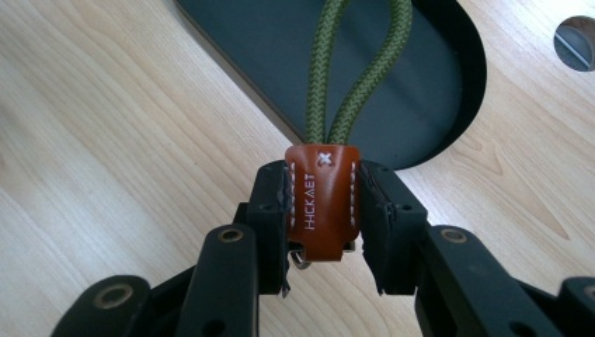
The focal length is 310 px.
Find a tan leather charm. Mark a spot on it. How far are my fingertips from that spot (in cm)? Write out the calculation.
Where the fingertips would meet: at (321, 186), depth ≈ 11.2 cm
Tan leather charm: at (323, 216), depth ≈ 9.6 cm
Forward = object depth - fingertip depth = 9.6 - 11.2 = -1.6 cm
Right of the fingertips ≈ 0.0 cm
Down from the fingertips ≈ 0.9 cm
Total distance = sqrt(forward^2 + right^2 + down^2) = sqrt((-1.6)^2 + 0.0^2 + 0.9^2) = 1.8 cm
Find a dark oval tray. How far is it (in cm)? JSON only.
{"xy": [423, 107], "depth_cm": 24.4}
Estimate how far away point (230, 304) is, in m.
0.05
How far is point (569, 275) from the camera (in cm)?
23.4
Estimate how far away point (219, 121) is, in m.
0.24
